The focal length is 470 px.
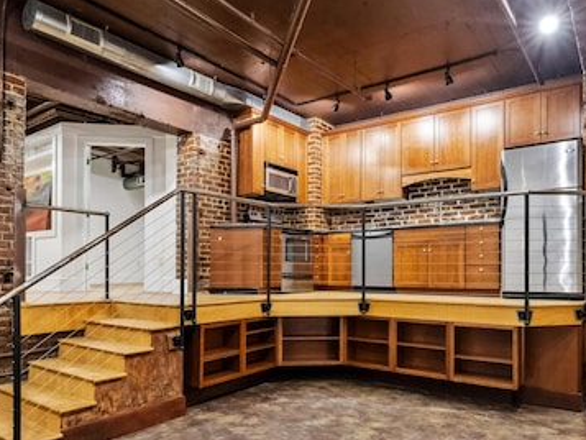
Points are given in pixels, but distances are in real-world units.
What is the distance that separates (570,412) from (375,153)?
12.9ft

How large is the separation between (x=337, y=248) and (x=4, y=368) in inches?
167

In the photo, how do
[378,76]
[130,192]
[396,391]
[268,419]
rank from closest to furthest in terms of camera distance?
[268,419]
[396,391]
[378,76]
[130,192]

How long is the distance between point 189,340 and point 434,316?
2.26 m

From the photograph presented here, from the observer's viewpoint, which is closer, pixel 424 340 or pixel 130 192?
pixel 424 340

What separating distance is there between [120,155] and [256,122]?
4012 millimetres

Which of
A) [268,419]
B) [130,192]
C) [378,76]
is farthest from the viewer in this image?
[130,192]

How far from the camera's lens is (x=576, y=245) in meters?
4.53

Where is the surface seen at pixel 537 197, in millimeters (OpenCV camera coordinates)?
(2464, -202, 4863)

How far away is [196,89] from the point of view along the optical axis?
16.8ft

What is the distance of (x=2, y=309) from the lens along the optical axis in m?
3.62

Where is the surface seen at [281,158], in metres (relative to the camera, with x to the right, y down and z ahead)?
(-0.16, -0.78, 6.27)

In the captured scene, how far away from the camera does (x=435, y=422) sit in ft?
11.7

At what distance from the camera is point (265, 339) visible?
4963 millimetres

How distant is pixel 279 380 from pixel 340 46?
3.54m

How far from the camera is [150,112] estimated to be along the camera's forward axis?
5108mm

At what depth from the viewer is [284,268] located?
19.2 feet

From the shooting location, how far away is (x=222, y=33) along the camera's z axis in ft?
14.9

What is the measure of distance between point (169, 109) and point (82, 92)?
1.04 metres

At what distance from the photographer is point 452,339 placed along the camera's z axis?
419 centimetres

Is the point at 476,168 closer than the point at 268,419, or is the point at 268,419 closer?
the point at 268,419

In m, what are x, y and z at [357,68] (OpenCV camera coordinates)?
(0.71, -1.68, 5.49)
